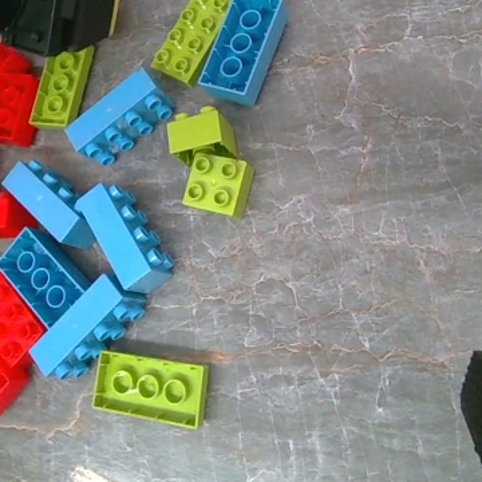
With y measured upward from the image's bottom edge, which of the light-blue brick seen at (139, 265) or the long yellow-green three-by-two brick seen at (149, 388) comes first when sorting by y ascending? the long yellow-green three-by-two brick
If this picture were rotated 90 degrees counterclockwise, which of the light-blue brick seen at (139, 265) or the long yellow-green three-by-two brick seen at (149, 388) would be further left? the light-blue brick
